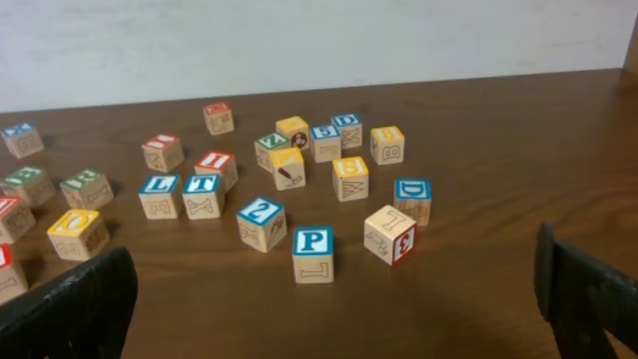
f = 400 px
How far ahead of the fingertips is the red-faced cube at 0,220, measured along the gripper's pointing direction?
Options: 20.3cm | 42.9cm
20.3cm
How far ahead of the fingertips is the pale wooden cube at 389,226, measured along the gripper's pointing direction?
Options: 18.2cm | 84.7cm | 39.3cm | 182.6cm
18.2cm
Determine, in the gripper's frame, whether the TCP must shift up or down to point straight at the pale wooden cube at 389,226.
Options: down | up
down
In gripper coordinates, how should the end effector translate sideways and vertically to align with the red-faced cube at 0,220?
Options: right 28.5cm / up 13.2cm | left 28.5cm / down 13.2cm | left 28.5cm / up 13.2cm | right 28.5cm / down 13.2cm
left 28.5cm / down 13.2cm
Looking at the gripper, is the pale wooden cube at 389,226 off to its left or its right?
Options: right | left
right
